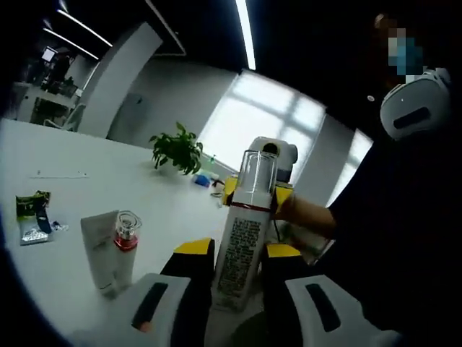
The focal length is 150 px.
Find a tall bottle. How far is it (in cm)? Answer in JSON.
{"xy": [249, 217], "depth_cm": 10.2}
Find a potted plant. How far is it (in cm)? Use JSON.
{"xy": [178, 152], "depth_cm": 90.2}
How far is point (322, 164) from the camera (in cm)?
222.0
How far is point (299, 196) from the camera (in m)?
2.254
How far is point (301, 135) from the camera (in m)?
2.317
